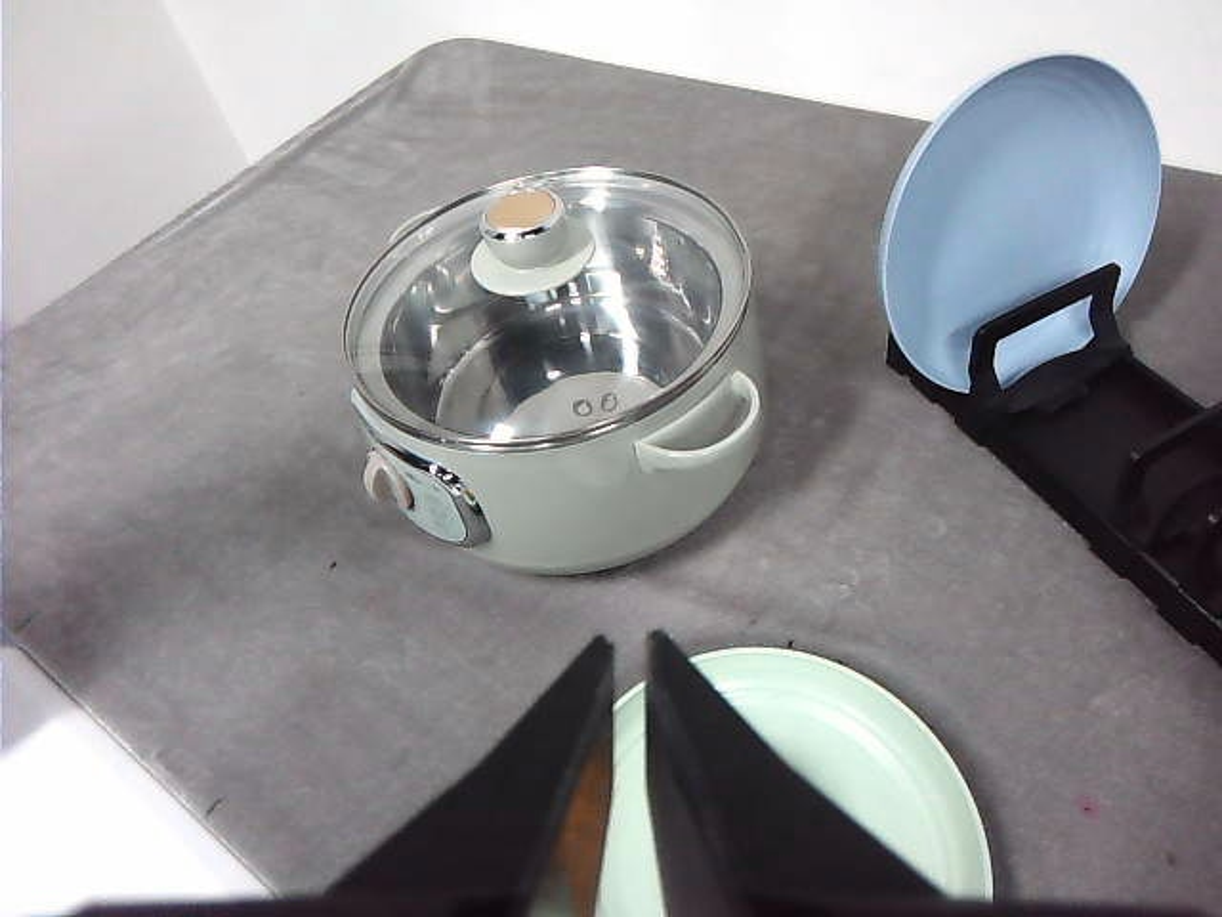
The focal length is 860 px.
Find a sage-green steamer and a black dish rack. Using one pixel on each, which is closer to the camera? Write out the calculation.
Sage-green steamer: at (594, 518), depth: about 47.2 cm
Black dish rack: at (1108, 440), depth: about 53.1 cm
Compare the depths: 47.2 < 53.1
Closer: sage-green steamer
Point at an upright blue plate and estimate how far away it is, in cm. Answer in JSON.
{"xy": [1022, 191], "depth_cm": 52.9}
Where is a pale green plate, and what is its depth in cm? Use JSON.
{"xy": [860, 767], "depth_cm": 43.1}
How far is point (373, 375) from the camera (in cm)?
49.2
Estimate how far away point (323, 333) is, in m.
0.730
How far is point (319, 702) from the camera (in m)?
0.509
